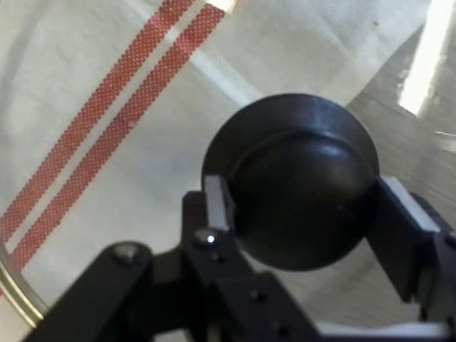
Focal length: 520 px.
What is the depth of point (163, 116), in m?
0.247
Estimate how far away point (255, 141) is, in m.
0.168
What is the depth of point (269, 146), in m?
0.162
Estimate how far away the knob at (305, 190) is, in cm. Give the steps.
Real span ≈ 5.8 cm
Edge pixels: (256, 102), (342, 256)
Apparent span = sqrt((342 - 256)^2 + (256 - 102)^2) = 176 px
Depth = focal length * real span / apparent span = 520 * 5.8 / 176 = 17.1 cm
